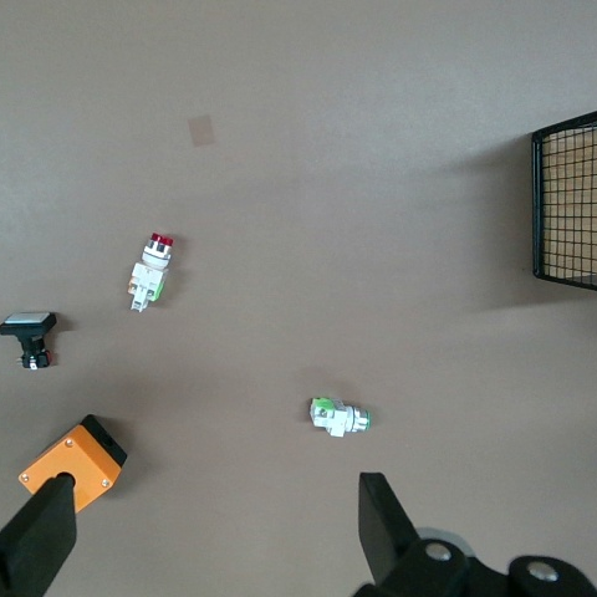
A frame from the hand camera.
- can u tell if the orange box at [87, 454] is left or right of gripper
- left
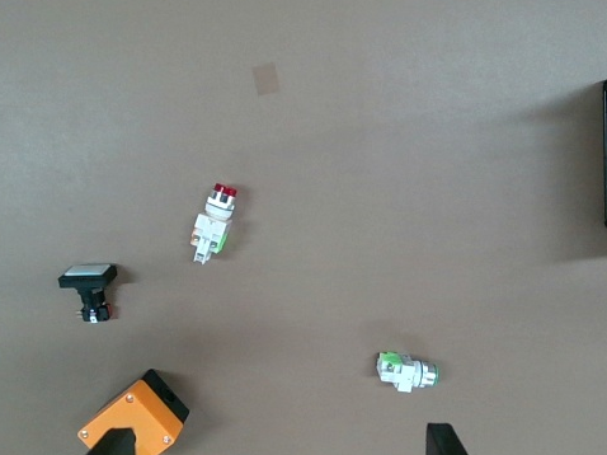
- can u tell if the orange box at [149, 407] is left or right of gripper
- left
